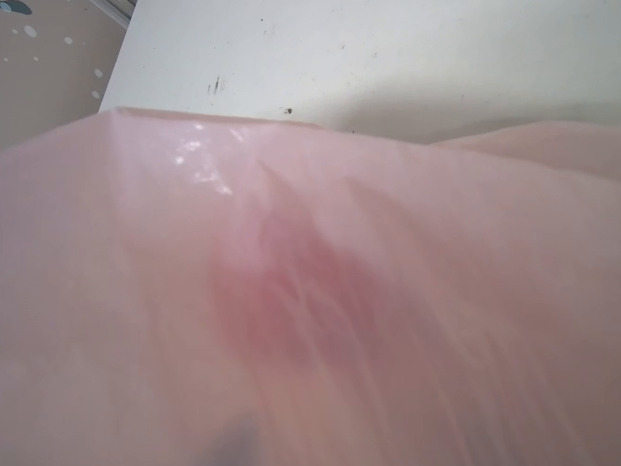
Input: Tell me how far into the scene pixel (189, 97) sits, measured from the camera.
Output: 11.9 in
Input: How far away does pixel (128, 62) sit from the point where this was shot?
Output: 16.8 in
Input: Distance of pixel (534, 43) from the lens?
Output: 4.9 in
